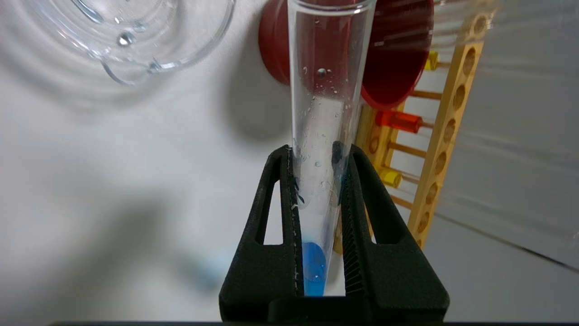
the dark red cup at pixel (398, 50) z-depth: 19.1cm
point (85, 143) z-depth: 15.6cm
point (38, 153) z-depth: 14.4cm
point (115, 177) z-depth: 17.0cm
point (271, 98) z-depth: 22.9cm
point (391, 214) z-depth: 10.1cm
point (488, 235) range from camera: 41.7cm
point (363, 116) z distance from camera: 30.5cm
